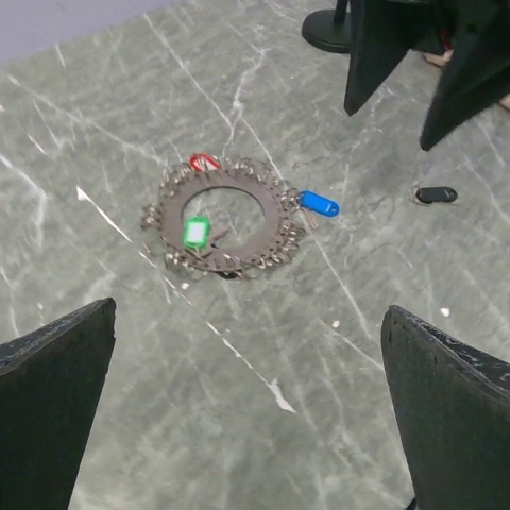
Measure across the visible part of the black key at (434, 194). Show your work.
True size: about 5.0 cm
Opposite edges: (415, 196), (457, 193)
Apparent size = sqrt((457 - 415)^2 + (196 - 193)^2) = 42 px
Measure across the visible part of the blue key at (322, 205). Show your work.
True size: about 4.7 cm
Opposite edges: (299, 196), (339, 213)
Apparent size = sqrt((339 - 299)^2 + (213 - 196)^2) = 43 px
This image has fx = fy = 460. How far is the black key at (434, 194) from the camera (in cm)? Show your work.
Depth = focal length * true size / apparent size = 460 * 5.0 / 42 = 54.8 cm
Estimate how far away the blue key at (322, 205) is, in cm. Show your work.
Depth = focal length * true size / apparent size = 460 * 4.7 / 43 = 50.3 cm
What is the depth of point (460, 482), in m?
0.09
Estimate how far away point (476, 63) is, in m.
0.30
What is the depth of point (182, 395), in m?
0.37
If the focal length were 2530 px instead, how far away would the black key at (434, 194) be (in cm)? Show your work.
Depth = focal length * true size / apparent size = 2530 * 5.0 / 42 = 301.2 cm
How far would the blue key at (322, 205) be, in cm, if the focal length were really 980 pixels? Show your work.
Depth = focal length * true size / apparent size = 980 * 4.7 / 43 = 107.1 cm
